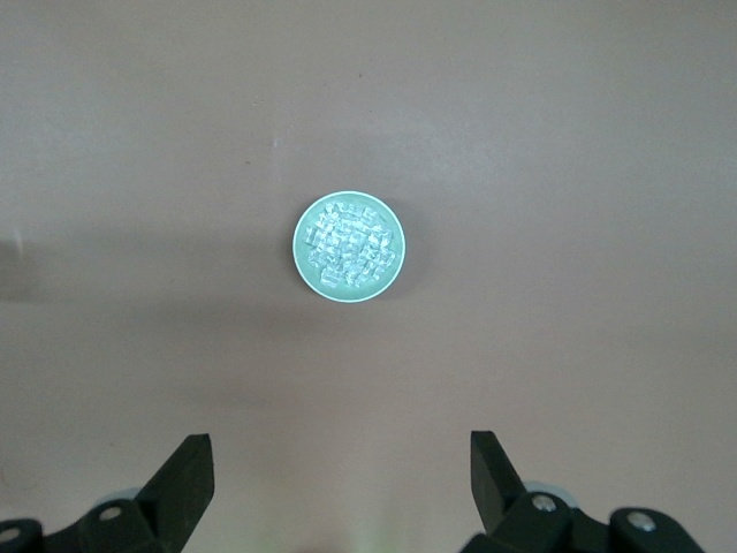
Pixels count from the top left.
how far away is point x=574, y=330 from the camera in this shot
Measure in meters. Just the number.
Answer:
0.618
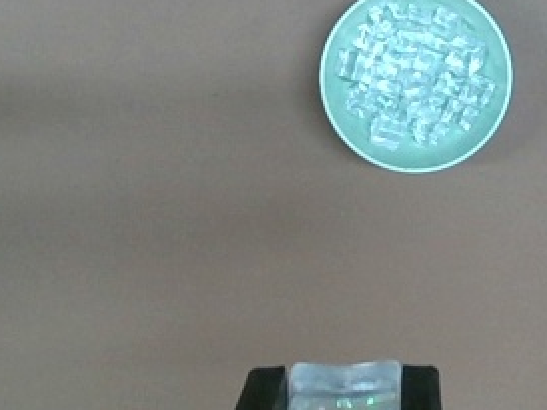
how far away is point x=343, y=259 from the camera in this shot
Measure in meters. Just the number.
Answer:
0.626
